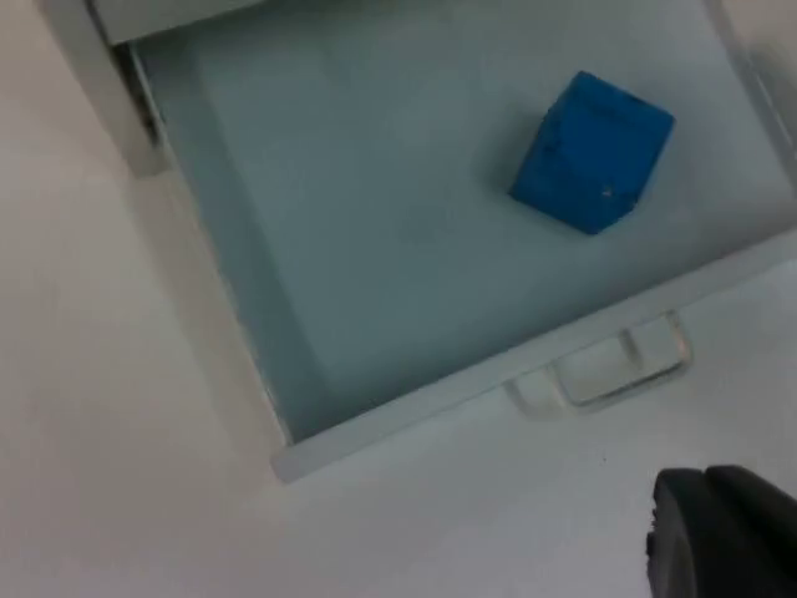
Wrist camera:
The blue block sits 34.6 centimetres from the camera.
The span of the blue block from edge to edge is 5.5 centimetres.
